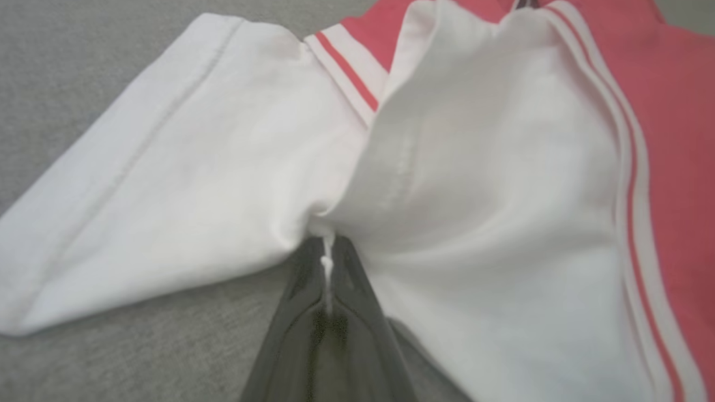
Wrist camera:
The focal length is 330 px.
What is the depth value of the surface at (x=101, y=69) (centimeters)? 12.2 cm
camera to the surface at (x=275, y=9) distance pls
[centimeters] 19.3 cm
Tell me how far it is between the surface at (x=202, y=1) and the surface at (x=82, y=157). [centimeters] 13.0 cm
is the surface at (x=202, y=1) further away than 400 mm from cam No
